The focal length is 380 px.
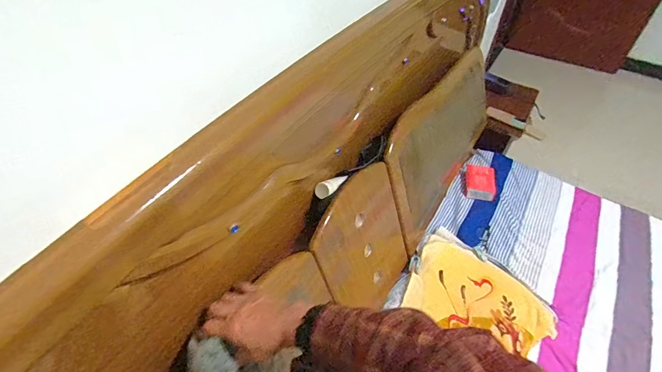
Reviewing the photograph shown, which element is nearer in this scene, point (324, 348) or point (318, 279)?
point (324, 348)

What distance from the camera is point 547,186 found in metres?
1.43

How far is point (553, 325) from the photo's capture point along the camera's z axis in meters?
1.04

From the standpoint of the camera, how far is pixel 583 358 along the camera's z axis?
1.02 meters

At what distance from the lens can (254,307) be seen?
20.35 inches

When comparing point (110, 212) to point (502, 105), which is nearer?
point (110, 212)

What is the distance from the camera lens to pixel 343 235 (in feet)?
2.50

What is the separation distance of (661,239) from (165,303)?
63.75 inches

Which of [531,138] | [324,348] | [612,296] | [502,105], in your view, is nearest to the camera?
[324,348]

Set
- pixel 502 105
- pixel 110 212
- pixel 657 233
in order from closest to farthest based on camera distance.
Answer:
pixel 110 212 → pixel 657 233 → pixel 502 105

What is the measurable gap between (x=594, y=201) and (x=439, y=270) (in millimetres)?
804

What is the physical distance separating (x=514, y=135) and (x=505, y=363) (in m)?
1.44

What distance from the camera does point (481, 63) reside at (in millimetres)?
1354

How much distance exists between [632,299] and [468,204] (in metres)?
0.54

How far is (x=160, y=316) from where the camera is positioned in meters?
0.52

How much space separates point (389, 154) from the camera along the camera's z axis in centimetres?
91.3

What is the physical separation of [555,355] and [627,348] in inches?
10.34

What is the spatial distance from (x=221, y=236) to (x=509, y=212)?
45.00 inches

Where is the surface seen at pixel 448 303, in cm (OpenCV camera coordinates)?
(30.4, 30.5, 97.6)

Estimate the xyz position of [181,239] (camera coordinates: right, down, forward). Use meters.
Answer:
(-0.165, 0.059, 0.417)

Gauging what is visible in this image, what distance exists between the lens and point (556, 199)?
139.9 cm

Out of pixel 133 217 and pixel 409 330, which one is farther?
pixel 409 330

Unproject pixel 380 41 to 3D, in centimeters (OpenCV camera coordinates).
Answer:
(9.8, -28.9, 75.6)
